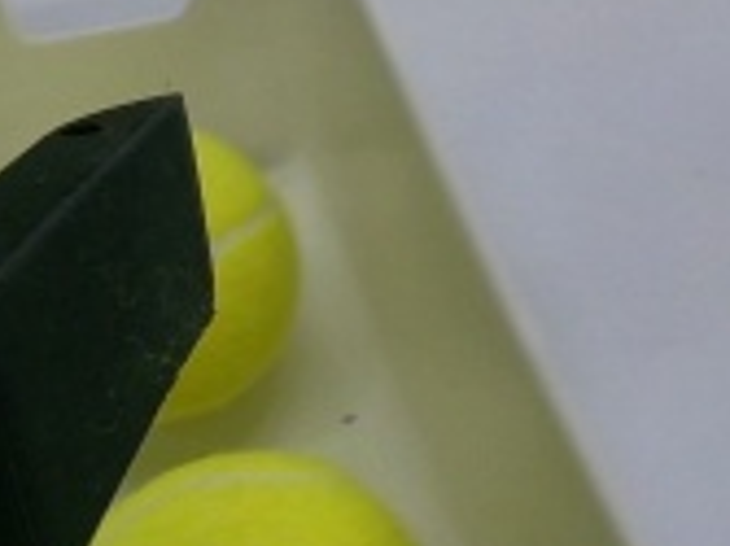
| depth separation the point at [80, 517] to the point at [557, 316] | 18.2 centimeters. |
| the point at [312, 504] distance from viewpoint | 18.8 centimeters. |
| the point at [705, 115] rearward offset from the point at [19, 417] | 23.3 centimeters. |
